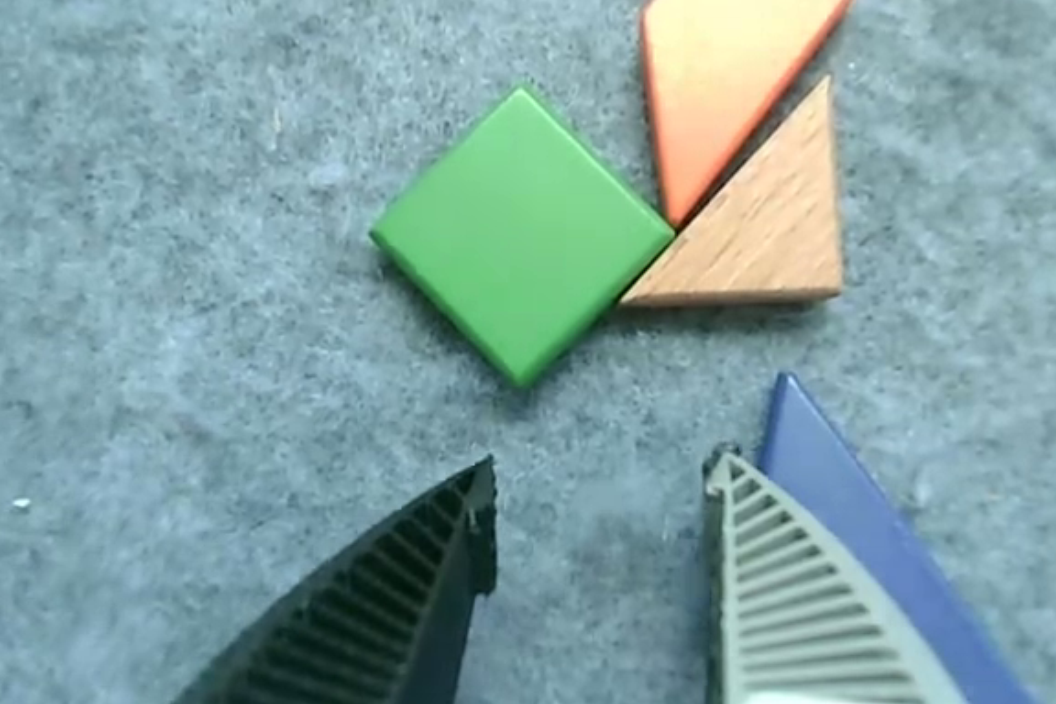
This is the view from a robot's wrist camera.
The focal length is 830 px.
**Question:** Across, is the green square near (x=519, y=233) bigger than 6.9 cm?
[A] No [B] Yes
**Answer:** A

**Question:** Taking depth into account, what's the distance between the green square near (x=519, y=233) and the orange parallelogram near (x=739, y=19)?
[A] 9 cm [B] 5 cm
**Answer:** B

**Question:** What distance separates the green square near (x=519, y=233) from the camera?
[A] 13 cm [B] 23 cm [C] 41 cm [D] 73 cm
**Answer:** A

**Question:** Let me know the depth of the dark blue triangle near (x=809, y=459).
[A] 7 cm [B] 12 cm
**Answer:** B

